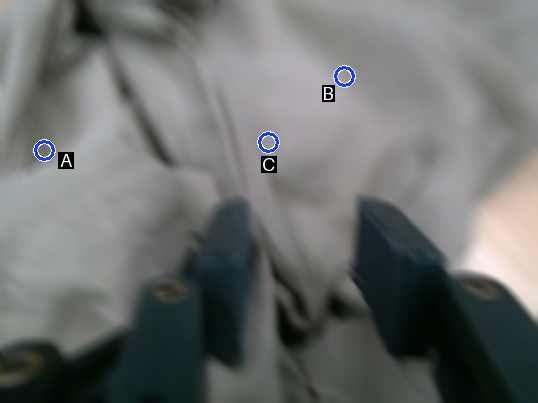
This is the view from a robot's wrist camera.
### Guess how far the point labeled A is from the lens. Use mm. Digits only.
163

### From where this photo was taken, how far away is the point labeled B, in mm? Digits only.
173

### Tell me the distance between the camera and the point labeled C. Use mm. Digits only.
161

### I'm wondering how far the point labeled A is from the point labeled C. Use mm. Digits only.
100

